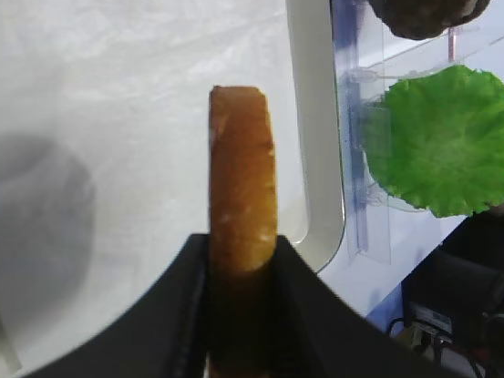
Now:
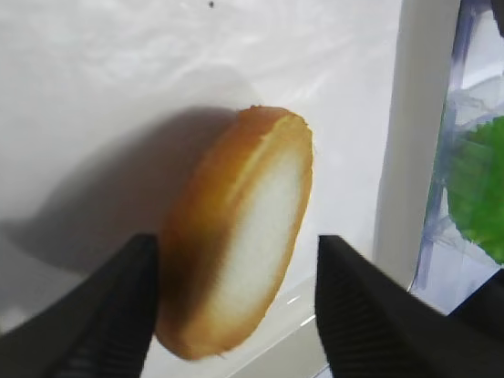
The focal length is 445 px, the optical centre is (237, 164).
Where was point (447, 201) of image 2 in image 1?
[368, 163]
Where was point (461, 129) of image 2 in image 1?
[366, 100]
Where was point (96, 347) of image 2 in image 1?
on the gripper
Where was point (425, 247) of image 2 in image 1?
[359, 210]
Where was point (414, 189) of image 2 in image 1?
[327, 146]
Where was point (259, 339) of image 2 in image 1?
hidden
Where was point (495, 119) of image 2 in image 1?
[390, 87]
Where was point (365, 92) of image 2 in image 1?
[269, 65]
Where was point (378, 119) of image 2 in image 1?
[286, 89]
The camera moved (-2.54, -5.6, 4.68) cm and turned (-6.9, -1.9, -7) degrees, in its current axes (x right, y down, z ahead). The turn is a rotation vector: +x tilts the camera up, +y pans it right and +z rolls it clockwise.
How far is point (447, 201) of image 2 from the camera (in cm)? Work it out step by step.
Same point in image 1: (368, 163)
Lens distortion: small
Corrected for the turn = (368, 163) rotated by (6.9, 1.9, 7) degrees = (387, 126)
Shift in y = 126 − 201 = -75 px
Pixels from centre = 126 − 164 = -38 px
Depth = (focal length × move down − pixels from centre × move ahead) / shift = (445 × (-5.6) − (-38) × 4.68) / (-75) = (-2492 − (-177.84)) / (-75) = -2314.16 / (-75) = 30.9 cm
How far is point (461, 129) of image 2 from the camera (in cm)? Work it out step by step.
Same point in image 1: (366, 100)
Lens distortion: small
Corrected for the turn = (366, 100) rotated by (6.9, 1.9, 7) degrees = (396, 61)
Shift in y = 61 − 129 = -68 px
Pixels from centre = 61 − 164 = -103 px
Depth = (focal length × move down − pixels from centre × move ahead) / shift = (445 × (-5.6) − (-103) × 4.68) / (-68) = (-2492 − (-482.04)) / (-68) = -2009.96 / (-68) = 29.6 cm
